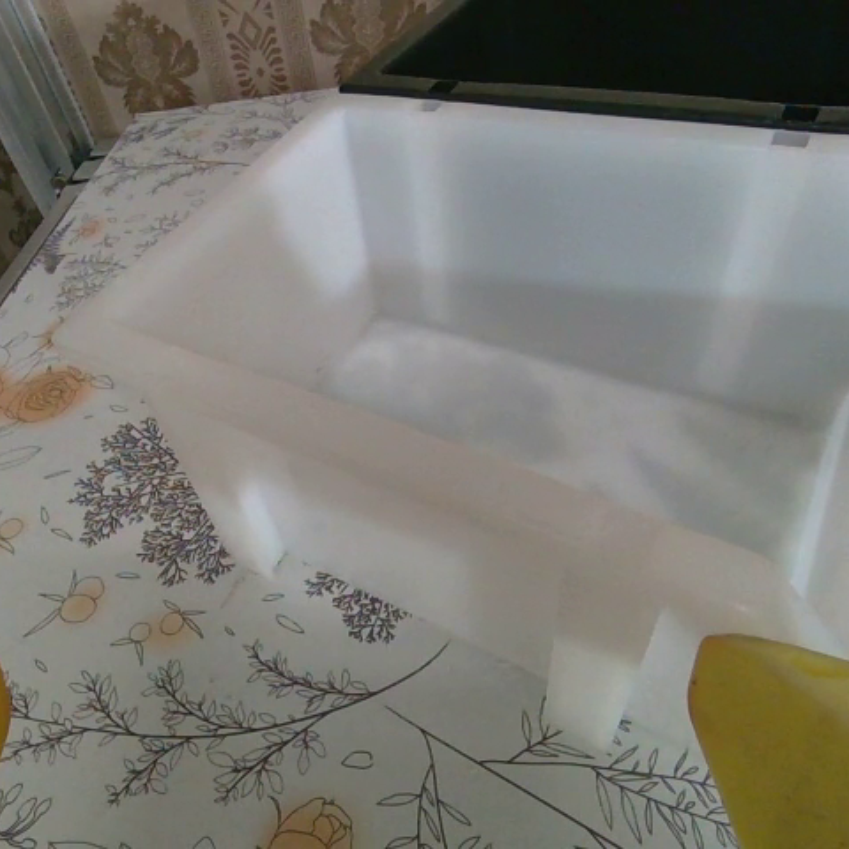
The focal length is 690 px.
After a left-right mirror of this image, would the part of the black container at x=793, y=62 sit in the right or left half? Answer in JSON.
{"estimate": "left"}

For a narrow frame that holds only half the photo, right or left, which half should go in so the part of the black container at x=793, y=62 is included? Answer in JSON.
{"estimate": "right"}

